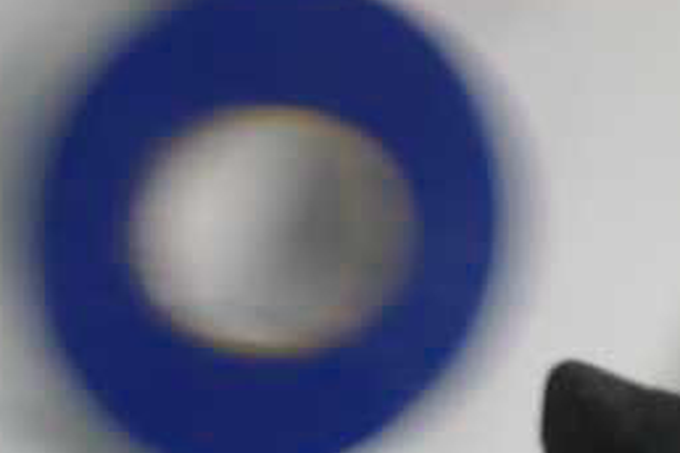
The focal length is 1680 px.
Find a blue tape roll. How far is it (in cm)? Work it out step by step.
Location: (288, 38)
Opposite edges: (94, 396), (439, 51)
Apparent size = sqrt((439 - 94)^2 + (396 - 51)^2) = 488 px
Actual size ≈ 7.1 cm
Depth = focal length * actual size / apparent size = 1680 * 7.1 / 488 = 24.4 cm
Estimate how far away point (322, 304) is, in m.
0.262
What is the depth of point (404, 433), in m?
0.268
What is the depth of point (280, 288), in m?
0.264
